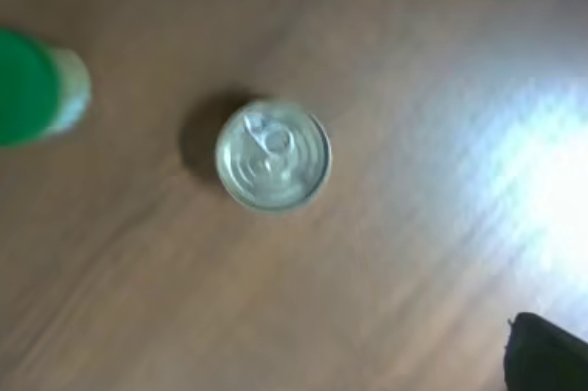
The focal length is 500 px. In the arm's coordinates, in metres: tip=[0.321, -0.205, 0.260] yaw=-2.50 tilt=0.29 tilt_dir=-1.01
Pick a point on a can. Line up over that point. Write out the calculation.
Can: pixel (274, 144)
Where the gripper would land: (245, 156)
Gap right in the image ≈ 0.020 m
Gap up in the image ≈ 0.008 m
Image right, in the arm's axes = (cos(yaw), sin(yaw)) = (cos(-2.50), sin(-2.50)) = (-0.801, -0.598)
Image up, in the arm's axes = (-sin(yaw), cos(yaw)) = (0.598, -0.801)
Move = gap right × image right + gap up × image up = 0.020 × (-0.801, -0.598) + 0.008 × (0.598, -0.801) = (-0.011, -0.018) m
Target = tip + move = (0.321, -0.205) + (-0.011, -0.018) = (0.310, -0.223) m
Distance to move = √((-0.011)² + (-0.018)²) = 0.021 m
Already lined up (within 0.02 m)? 0.021 ≥ 0.02, so no
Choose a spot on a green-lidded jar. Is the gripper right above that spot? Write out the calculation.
Green-lidded jar: pixel (5, 82)
Where the gripper would land: (245, 156)
Gap right in the image ≈ -0.131 m
Gap up in the image ≈ 0.048 m
Image right, in the arm's axes = (cos(yaw), sin(yaw)) = (cos(-2.50), sin(-2.50)) = (-0.801, -0.598)
Image up, in the arm's axes = (-sin(yaw), cos(yaw)) = (0.598, -0.801)
Move = gap right × image right + gap up × image up = -0.131 × (-0.801, -0.598) + 0.048 × (0.598, -0.801) = (0.134, 0.040) m
Target = tip + move = (0.321, -0.205) + (0.134, 0.040) = (0.455, -0.165) m
Distance to move = √(0.134² + 0.040²) = 0.140 m
Lined up (within 0.02 m)? 0.140 ≥ 0.02, so no
